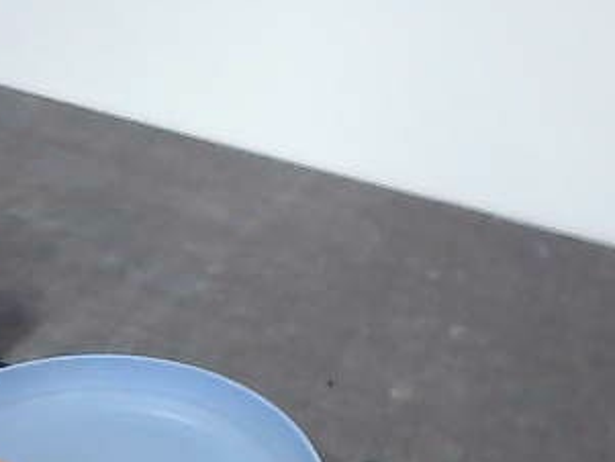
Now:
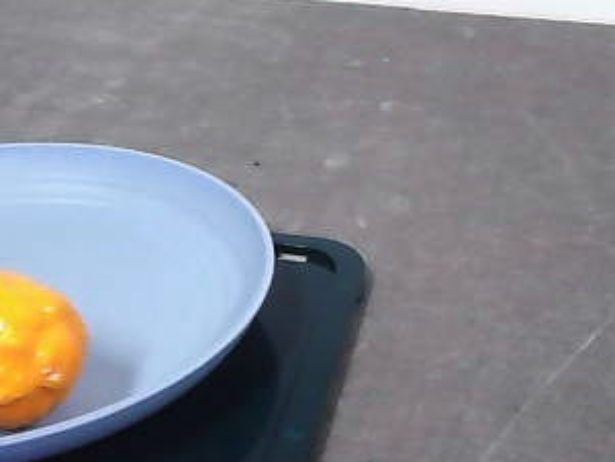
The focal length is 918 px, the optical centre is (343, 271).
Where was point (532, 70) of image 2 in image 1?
[595, 308]
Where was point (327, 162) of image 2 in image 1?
[393, 392]
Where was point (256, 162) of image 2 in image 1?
[329, 382]
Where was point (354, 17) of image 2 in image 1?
[439, 218]
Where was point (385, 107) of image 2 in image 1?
[453, 333]
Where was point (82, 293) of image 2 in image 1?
out of view
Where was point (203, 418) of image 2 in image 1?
out of view
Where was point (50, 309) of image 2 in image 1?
out of view
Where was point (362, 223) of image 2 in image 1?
out of view
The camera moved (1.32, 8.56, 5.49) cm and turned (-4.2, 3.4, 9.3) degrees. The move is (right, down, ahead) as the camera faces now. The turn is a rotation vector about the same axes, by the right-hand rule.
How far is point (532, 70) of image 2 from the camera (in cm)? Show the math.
Match in image 1: (595, 308)
Lens distortion: small
With the camera's turn undone = (595, 308) rotated by (4.2, -3.4, -9.3) degrees = (535, 205)
Parallax in y = 205 - 70 = 135 px
Pixels from centre = 205 - 271 = -66 px
Depth = (focal length · move down - pixels from centre · move ahead) / parallax = (918 · 8.56 - (-66) · 5.49) / 135 = (7858.08 - (-362.34)) / 135 = 8220.42 / 135 = 60.9 cm
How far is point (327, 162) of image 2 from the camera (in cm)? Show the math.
Match in image 1: (393, 392)
Lens distortion: small
With the camera's turn undone = (393, 392) rotated by (4.2, -3.4, -9.3) degrees = (352, 319)
Parallax in y = 319 - 162 = 157 px
Pixels from centre = 319 - 271 = 48 px
Depth = (focal length · move down - pixels from centre · move ahead) / parallax = (918 · 8.56 - 48 · 5.49) / 157 = (7858.08 - 263.52) / 157 = 7594.56 / 157 = 48.4 cm
